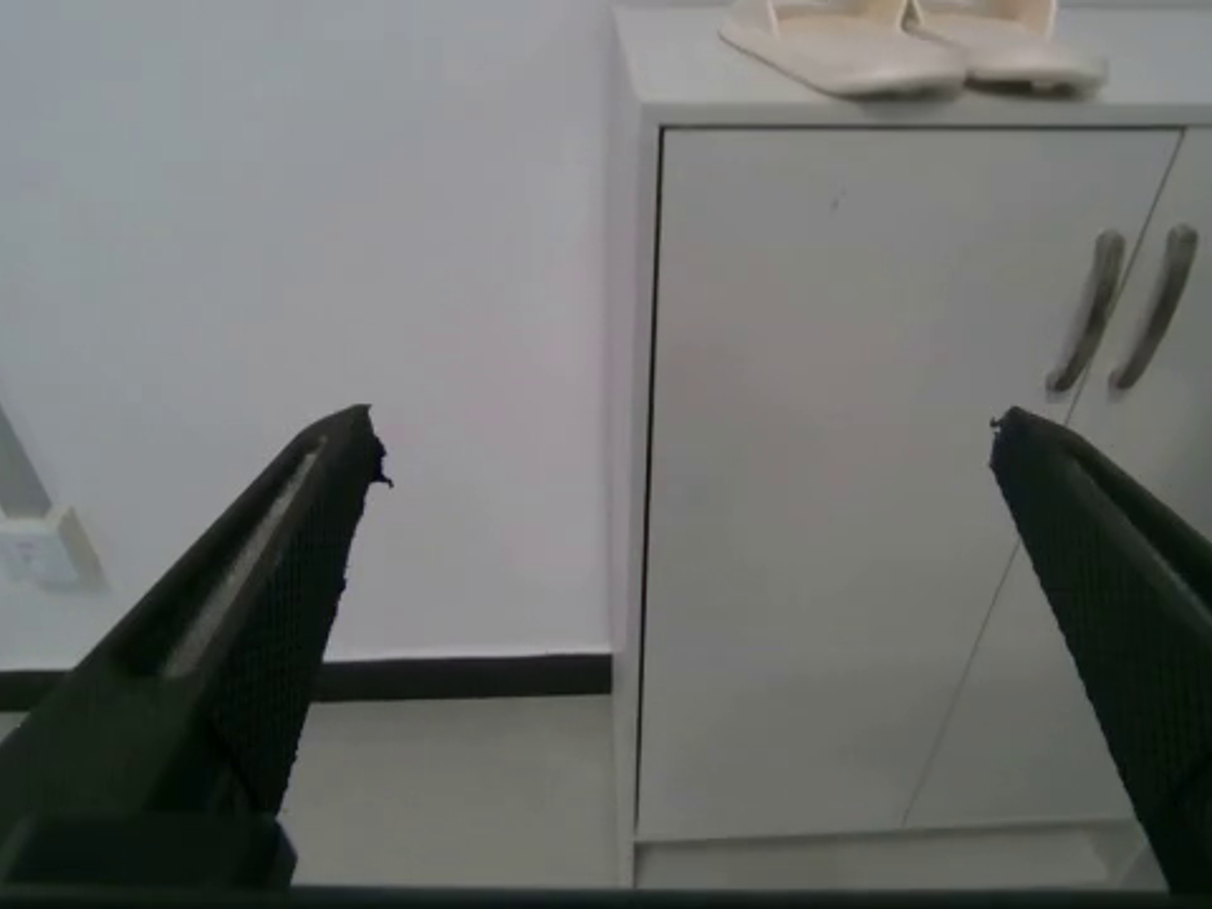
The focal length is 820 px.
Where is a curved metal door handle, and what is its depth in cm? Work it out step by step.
Location: (1112, 243)
Edge pixels: (1062, 392), (1119, 233)
Span in the image = sqrt((1119 - 1062)**2 + (392 - 233)**2) = 169 px
Actual span ~ 8.1 cm
Distance from the camera = focal length * actual span / span in the image = 820 * 8.1 / 169 = 39.3 cm
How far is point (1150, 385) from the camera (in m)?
0.424
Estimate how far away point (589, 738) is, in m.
0.855
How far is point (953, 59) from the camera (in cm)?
32.2
